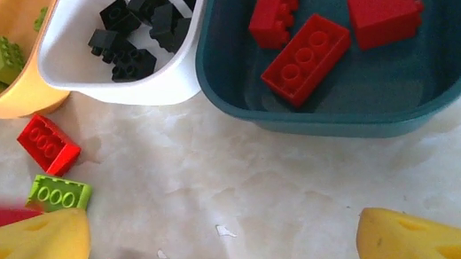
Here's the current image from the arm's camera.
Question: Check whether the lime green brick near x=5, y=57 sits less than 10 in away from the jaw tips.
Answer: no

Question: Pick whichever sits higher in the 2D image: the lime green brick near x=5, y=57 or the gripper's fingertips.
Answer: the lime green brick near x=5, y=57

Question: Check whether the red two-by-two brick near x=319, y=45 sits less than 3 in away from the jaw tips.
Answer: no

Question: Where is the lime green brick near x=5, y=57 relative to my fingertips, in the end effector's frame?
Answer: 9.6 in left / 2.4 in down / 12.0 in forward

